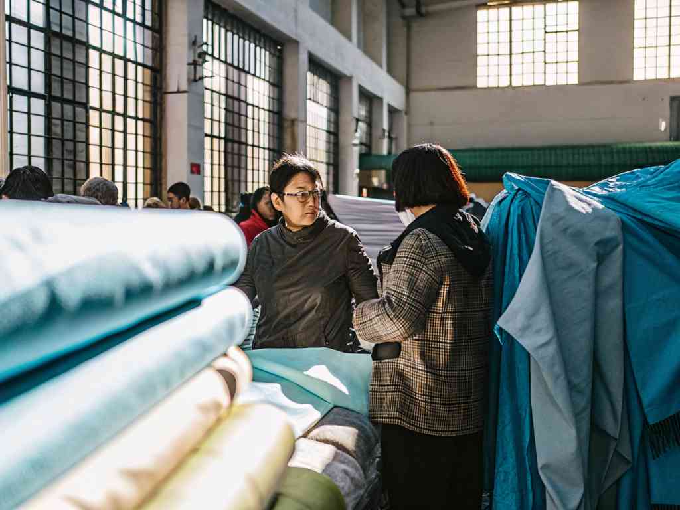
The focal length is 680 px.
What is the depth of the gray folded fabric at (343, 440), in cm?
164.6
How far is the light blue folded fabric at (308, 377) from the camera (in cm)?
194.8
